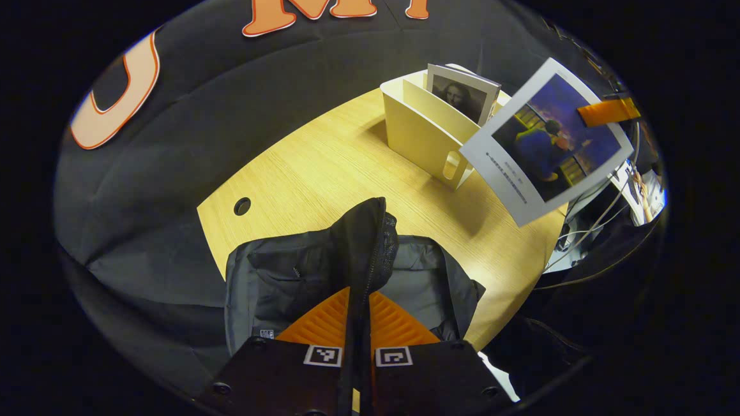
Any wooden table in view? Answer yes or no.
yes

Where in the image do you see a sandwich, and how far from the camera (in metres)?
not found

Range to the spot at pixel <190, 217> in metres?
0.473 metres

